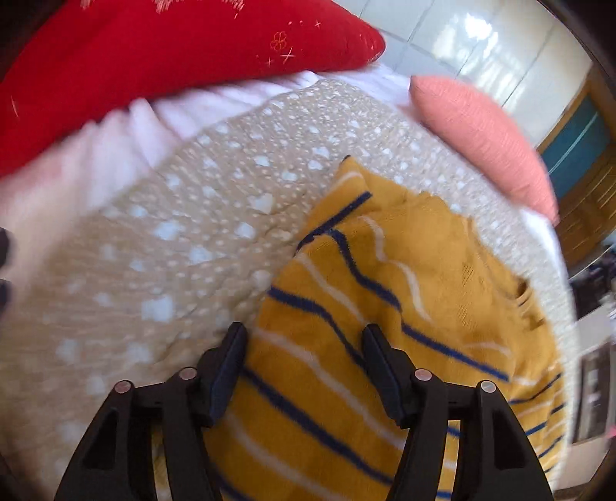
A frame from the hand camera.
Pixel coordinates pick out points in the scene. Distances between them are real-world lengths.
the point at [499, 284] to the point at [349, 204] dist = 186 millimetres.
the point at [349, 204]/the point at [131, 295] closer to camera = The point at [131, 295].
camera proximity the point at [219, 227] vs the point at [400, 393] = The point at [400, 393].
the point at [310, 254] or the point at [499, 284] in front = The point at [310, 254].
the point at [253, 321] camera range = 116 millimetres.
the point at [131, 295] to the point at [253, 321] straight line = 67 millimetres.
